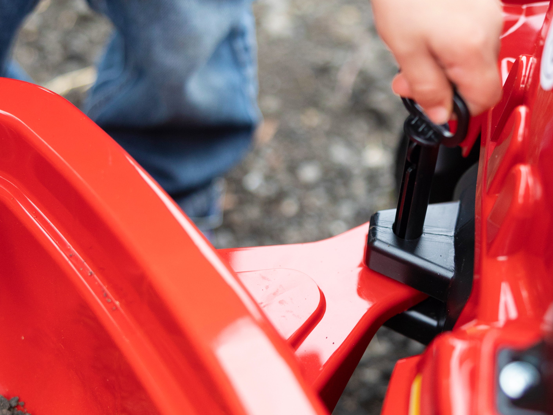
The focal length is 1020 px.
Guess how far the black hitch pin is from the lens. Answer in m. Roughly 0.51 m.
